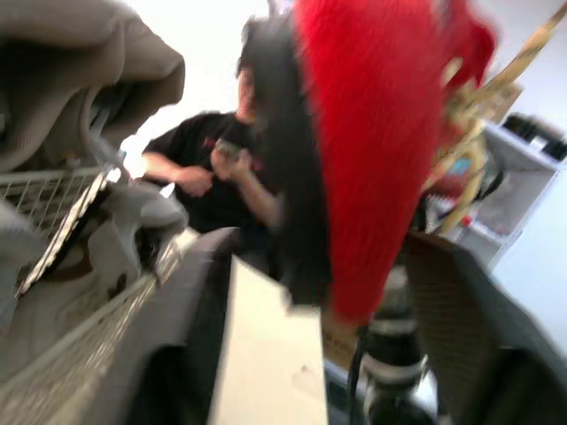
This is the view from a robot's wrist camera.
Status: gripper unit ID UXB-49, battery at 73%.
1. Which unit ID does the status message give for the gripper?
The gripper's unit ID is UXB-49.
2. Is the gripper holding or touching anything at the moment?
It seems to have something long, soft-looking, red and black at its jaws, though the blur makes it hard to tell if it is gripped.
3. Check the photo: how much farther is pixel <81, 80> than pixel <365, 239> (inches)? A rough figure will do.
about 3 in
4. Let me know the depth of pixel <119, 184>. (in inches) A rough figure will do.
about 10 in
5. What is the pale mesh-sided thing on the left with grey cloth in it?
A basket
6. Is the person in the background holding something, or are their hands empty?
The person is holding a small object up in front of them.
